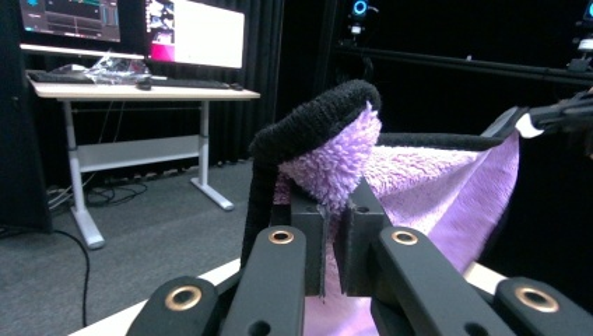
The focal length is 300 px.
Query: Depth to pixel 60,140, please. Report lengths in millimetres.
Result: 1779 millimetres.
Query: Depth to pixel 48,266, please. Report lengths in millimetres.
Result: 1326 millimetres.
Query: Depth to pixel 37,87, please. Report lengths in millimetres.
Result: 1152 millimetres.
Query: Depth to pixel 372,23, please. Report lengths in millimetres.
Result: 1492 millimetres.
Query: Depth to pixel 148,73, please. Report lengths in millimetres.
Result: 1529 millimetres.
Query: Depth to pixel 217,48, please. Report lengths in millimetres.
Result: 2028 millimetres.
